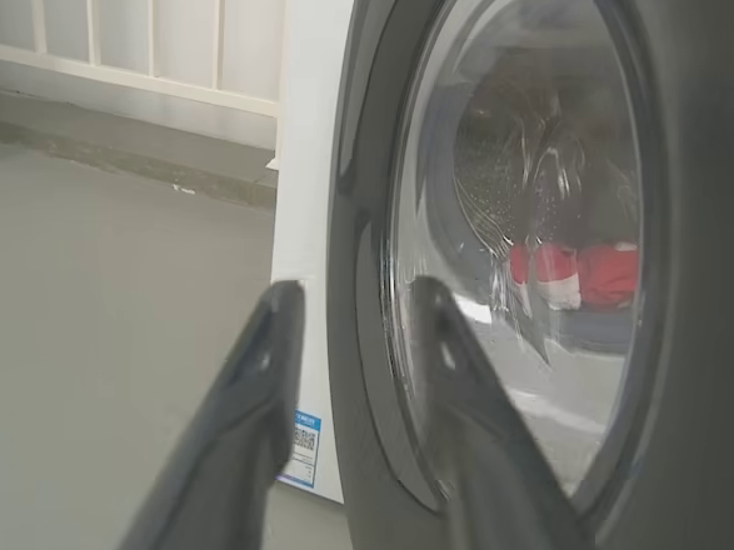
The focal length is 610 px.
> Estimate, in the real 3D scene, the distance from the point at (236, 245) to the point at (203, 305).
10 inches
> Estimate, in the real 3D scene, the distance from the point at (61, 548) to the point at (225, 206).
38 inches
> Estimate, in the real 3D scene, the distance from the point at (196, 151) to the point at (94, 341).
30 inches
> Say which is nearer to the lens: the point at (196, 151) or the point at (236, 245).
the point at (236, 245)
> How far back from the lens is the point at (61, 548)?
26 inches
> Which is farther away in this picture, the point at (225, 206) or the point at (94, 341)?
the point at (225, 206)
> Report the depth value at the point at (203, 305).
43 inches
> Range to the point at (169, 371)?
37 inches
